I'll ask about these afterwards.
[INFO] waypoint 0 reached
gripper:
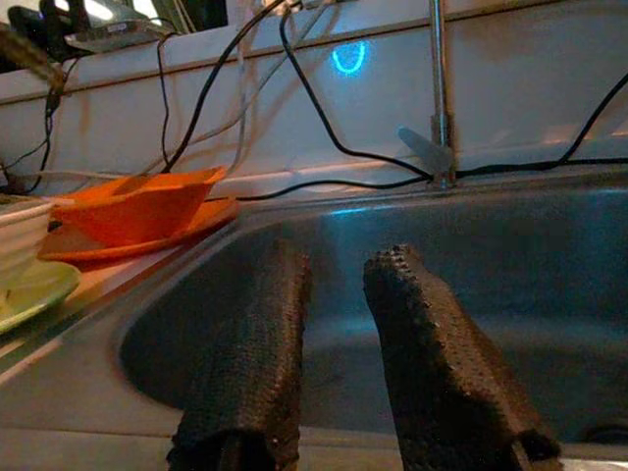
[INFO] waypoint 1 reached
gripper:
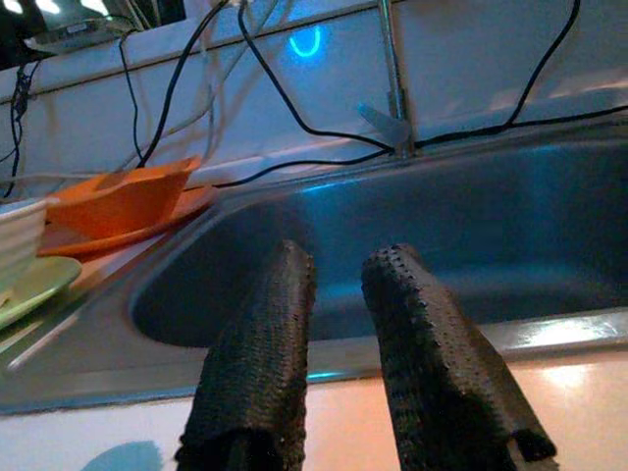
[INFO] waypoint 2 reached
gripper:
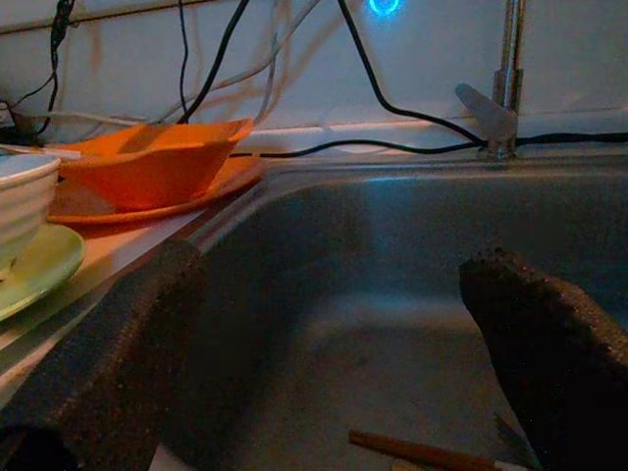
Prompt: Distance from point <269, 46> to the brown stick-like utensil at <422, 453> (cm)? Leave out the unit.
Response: 44.8

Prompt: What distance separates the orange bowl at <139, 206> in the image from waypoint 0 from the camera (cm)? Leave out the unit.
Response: 34.8

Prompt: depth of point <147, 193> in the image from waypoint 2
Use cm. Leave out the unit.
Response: 31.7

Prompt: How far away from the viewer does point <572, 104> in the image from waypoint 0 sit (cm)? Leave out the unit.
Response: 45.7

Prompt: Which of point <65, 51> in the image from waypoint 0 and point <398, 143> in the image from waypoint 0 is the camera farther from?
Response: point <65, 51> in the image from waypoint 0

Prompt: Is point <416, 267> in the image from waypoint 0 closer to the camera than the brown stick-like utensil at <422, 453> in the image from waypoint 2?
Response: Yes

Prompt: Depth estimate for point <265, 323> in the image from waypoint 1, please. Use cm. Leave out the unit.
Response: 6.8

